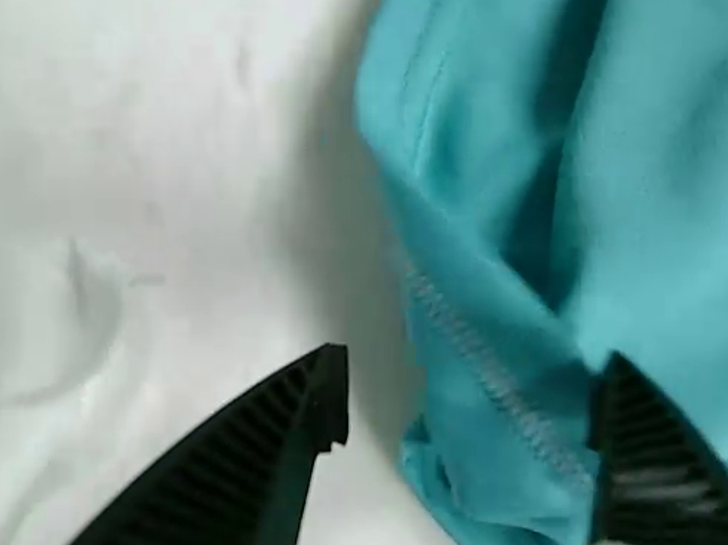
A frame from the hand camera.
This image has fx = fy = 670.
**Question:** Next, the distance between the surface at x=307, y=520 and the surface at x=418, y=461. No need to be exact.
**Answer:** 3 centimeters

**Question:** The surface at x=718, y=249 — depth? No need to be exact.
**Answer:** 14 centimeters

**Question:** Give the depth of the surface at x=208, y=181 relative to the camera. No need to be exact.
**Answer:** 17 centimeters

**Question:** Give the depth of the surface at x=12, y=224 relative to the camera. No need to be exact.
**Answer:** 16 centimeters

**Question:** What's the camera's distance to the surface at x=307, y=520? No need to be exact.
**Answer:** 17 centimeters

**Question:** nearer the camera? the surface at x=260, y=476 or the surface at x=134, y=363
**Answer:** the surface at x=260, y=476

**Question:** Checking: how far is the surface at x=418, y=461 from my camera right now? No need to be exact.
**Answer:** 16 centimeters

